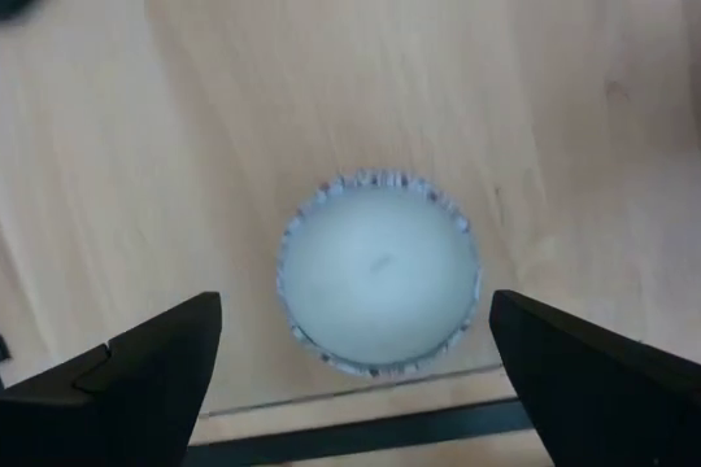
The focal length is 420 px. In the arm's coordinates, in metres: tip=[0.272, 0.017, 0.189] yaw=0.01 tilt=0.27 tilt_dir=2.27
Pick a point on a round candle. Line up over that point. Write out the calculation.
Round candle: pixel (381, 266)
Spot straight below the gripper: (359, 290)
Offset right in the picture: about 0.006 m
Offset up in the picture: about 0.008 m
Picture right, in the arm's axes = (cos(yaw), sin(yaw)) = (cos(0.01), sin(0.01)) = (1.000, 0.010)
Picture up, in the arm's axes = (-sin(yaw), cos(yaw)) = (-0.010, 1.000)
Move = offset right * picture right + offset up * picture up = 0.006 * (1.000, 0.010) + 0.008 * (-0.010, 1.000) = (0.006, 0.008) m
Target = tip + move = (0.272, 0.017) + (0.006, 0.008) = (0.278, 0.025) m
Distance to move = sqrt(0.006^2 + 0.008^2) = 0.010 m
Lined up to begin with (within 0.02 m)? 0.010 < 0.02, so yes
